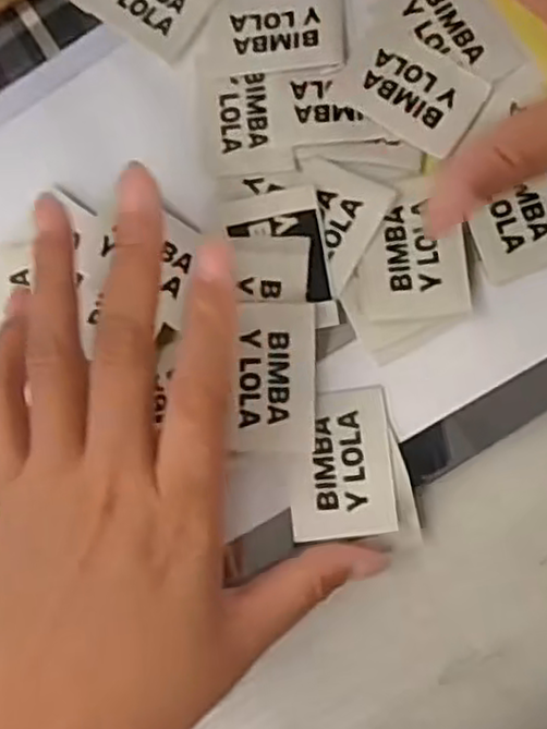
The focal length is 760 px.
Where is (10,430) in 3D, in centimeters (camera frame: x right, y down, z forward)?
(-8.1, 2.0, 23.2)

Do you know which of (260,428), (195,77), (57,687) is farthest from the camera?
(195,77)

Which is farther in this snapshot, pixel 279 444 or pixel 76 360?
pixel 279 444

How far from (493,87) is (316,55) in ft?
0.207

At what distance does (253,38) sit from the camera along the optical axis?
0.281 metres

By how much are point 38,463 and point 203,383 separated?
0.059 m

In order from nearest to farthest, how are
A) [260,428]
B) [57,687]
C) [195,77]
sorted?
[57,687], [260,428], [195,77]

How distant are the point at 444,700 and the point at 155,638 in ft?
0.371

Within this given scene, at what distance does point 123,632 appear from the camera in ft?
0.700

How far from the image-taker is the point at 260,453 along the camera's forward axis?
0.257m

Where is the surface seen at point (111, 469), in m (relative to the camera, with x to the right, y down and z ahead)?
(-0.047, 0.030, 0.220)

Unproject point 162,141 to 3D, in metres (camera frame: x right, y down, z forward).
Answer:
(-0.041, -0.082, 0.279)

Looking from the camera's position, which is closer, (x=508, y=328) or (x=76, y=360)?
(x=76, y=360)

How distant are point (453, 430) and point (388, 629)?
74mm

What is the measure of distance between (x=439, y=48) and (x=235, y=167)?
0.274ft

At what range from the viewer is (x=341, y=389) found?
263 mm

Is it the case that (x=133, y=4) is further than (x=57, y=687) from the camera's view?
Yes

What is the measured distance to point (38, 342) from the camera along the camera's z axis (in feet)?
0.745

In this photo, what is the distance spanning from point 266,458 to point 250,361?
33 mm

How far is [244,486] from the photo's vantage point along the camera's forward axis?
25.7 centimetres

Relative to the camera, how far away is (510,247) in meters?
0.263

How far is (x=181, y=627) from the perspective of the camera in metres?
0.218

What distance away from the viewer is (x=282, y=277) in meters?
0.262
